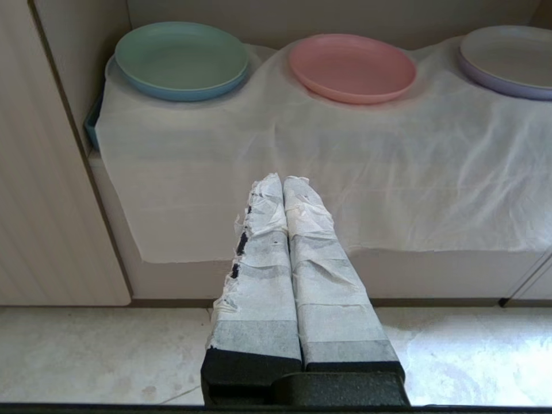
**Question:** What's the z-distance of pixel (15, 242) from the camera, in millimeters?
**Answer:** 590 millimeters

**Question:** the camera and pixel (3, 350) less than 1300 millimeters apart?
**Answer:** yep

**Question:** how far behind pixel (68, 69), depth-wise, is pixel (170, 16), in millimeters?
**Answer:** 271 millimeters

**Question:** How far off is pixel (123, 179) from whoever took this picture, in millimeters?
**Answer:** 532 millimeters

